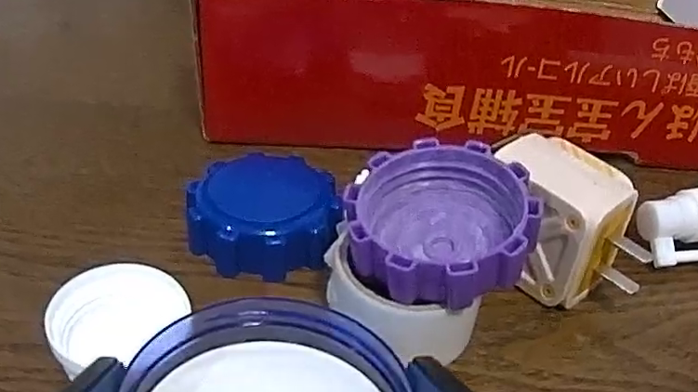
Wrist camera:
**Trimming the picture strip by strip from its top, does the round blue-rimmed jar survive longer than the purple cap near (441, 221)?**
yes

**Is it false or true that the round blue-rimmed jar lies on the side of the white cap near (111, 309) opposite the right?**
false

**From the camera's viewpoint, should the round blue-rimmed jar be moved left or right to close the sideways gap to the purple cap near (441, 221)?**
right

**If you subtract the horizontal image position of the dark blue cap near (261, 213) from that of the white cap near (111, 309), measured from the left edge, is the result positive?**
no

